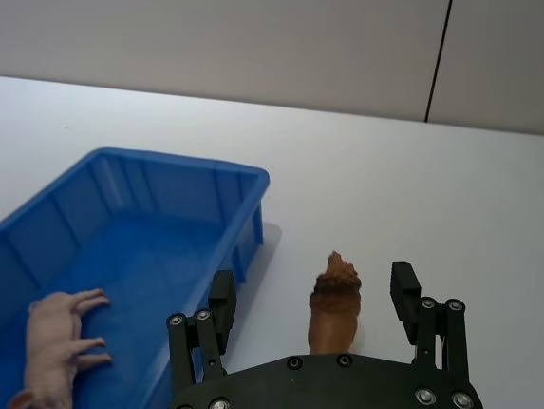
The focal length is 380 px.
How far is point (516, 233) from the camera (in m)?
0.36
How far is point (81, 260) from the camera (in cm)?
33.4
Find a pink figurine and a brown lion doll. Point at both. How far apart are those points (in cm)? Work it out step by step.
Pink figurine: pixel (58, 346), depth ~ 24.3 cm
Brown lion doll: pixel (334, 305), depth ~ 24.0 cm
Offset across the image ~ 18.3 cm
Depth offset = 24.3 - 24.0 = 0.3 cm
Straight-line distance = sqrt(offset across the image**2 + depth offset**2) = sqrt(18.3**2 + 0.3**2) = 18.3 cm
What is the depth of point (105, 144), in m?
0.50
